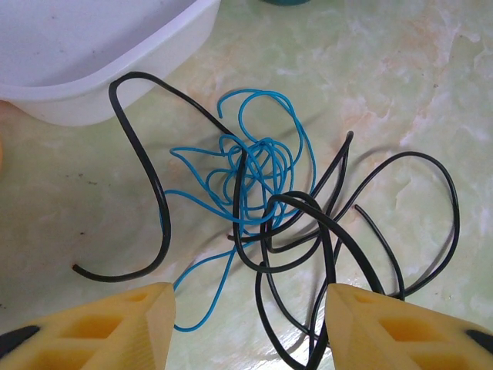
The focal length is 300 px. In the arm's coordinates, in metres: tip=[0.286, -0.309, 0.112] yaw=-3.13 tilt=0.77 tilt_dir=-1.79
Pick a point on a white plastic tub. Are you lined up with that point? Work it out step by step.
White plastic tub: pixel (115, 73)
Where the gripper would land if it went straight down: (216, 267)
Error right in the picture ≈ -0.054 m
Error up in the picture ≈ 0.083 m
Picture right, in the arm's axes = (cos(yaw), sin(yaw)) = (cos(-3.13), sin(-3.13)) = (-1.000, -0.012)
Picture up, in the arm's axes = (-sin(yaw), cos(yaw)) = (0.012, -1.000)
Move = error right × picture right + error up × picture up = -0.054 × (-1.000, -0.012) + 0.083 × (0.012, -1.000) = (0.055, -0.082) m
Target = tip + move = (0.286, -0.309) + (0.055, -0.082) = (0.341, -0.391) m
Length of the move = √(0.055² + (-0.082)²) = 0.099 m
Lined up (within 0.02 m)? 0.099 ≥ 0.02, so no
